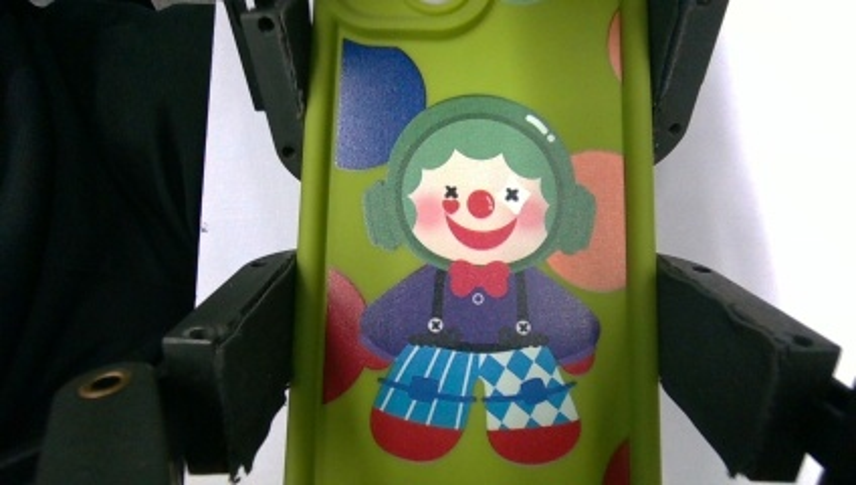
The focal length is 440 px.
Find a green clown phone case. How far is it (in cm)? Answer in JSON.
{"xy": [477, 352], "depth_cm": 7.8}
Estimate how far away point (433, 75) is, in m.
0.086
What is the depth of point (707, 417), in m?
0.068
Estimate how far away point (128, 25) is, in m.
0.237
